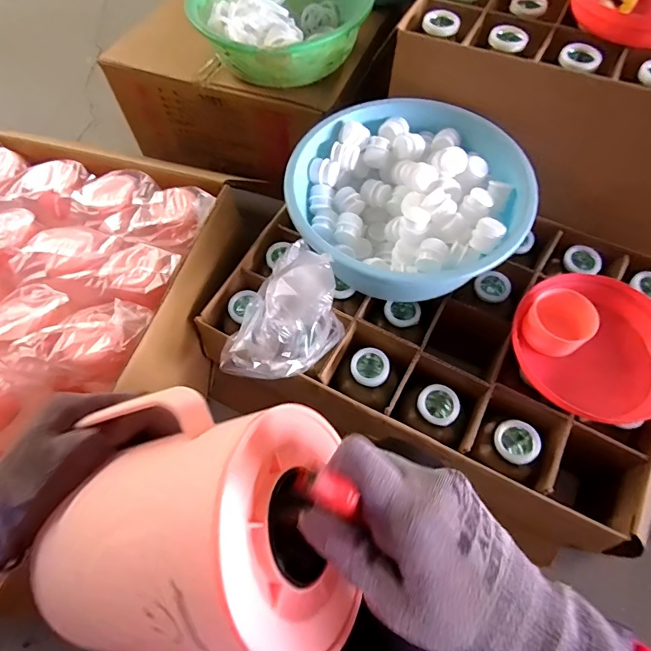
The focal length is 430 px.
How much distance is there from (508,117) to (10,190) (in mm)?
893

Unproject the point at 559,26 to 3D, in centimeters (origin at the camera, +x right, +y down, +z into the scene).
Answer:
(39.1, -49.9, 72.2)

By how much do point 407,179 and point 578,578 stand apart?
0.775 meters

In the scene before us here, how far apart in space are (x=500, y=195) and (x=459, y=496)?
61.1 cm

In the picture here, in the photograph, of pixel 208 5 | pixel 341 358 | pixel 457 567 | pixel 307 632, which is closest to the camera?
pixel 457 567

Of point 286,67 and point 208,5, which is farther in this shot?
point 208,5

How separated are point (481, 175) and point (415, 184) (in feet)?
0.336

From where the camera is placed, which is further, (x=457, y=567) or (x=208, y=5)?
(x=208, y=5)

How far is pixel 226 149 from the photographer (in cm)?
101.4

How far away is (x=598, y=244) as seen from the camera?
2.599ft

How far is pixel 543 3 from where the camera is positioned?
0.745m

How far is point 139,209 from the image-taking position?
0.741 m

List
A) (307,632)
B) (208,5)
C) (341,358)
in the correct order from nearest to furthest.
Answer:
(307,632) < (341,358) < (208,5)

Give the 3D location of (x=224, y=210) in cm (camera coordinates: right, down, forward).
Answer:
(-17.7, -20.2, 75.7)

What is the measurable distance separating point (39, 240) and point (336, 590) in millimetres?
706

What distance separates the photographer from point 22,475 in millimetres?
264

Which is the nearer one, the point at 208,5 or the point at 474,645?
the point at 474,645

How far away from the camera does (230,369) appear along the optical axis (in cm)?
62.2

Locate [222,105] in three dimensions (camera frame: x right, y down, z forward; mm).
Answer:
(-219, -468, 920)

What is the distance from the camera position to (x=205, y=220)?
2.355ft

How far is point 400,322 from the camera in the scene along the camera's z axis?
70.9cm

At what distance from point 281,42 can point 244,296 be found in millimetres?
467

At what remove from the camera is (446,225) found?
25.51 inches
